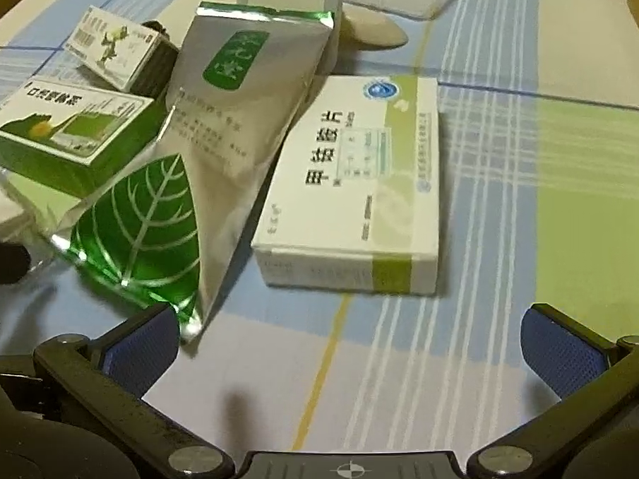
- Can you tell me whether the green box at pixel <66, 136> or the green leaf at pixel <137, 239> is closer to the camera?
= green leaf
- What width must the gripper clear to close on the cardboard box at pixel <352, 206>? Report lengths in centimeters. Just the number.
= 7.0
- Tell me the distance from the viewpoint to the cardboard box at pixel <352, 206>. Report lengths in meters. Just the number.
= 0.212
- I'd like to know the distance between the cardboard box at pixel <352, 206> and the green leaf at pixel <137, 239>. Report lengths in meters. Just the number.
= 0.089
